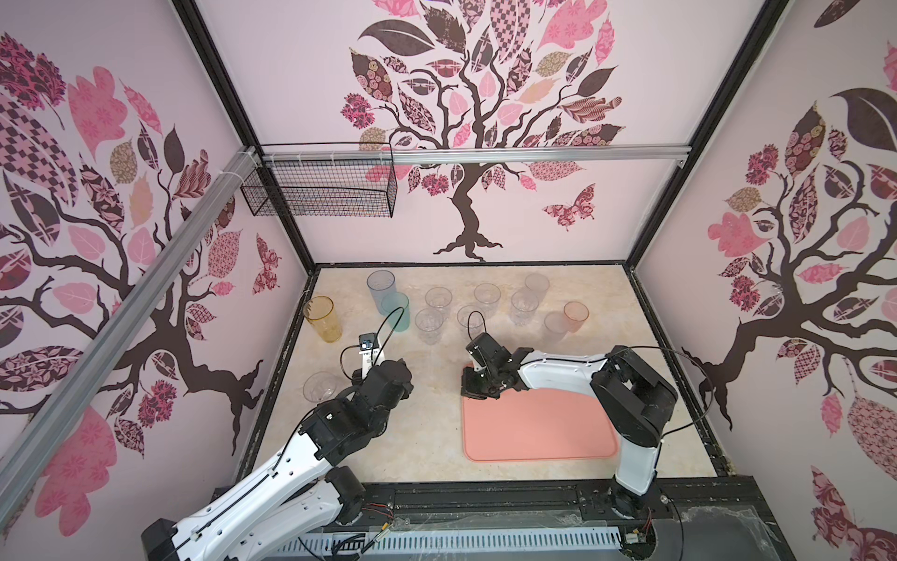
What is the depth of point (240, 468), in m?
0.852
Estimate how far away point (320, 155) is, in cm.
91.7
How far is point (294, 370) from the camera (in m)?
0.980
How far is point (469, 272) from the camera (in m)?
1.221
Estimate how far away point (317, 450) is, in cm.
47.8
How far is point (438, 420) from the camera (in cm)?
88.3
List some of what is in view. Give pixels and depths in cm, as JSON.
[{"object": "blue-grey plastic cup", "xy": [381, 284], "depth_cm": 104.3}, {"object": "amber plastic cup", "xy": [323, 316], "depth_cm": 92.1}, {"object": "black wire basket", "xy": [367, 188], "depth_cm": 81.6}, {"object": "orange-pink cup", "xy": [576, 313], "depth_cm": 100.6}, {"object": "pale pink cup", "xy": [556, 323], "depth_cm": 98.8}]
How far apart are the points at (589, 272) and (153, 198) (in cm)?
119.4
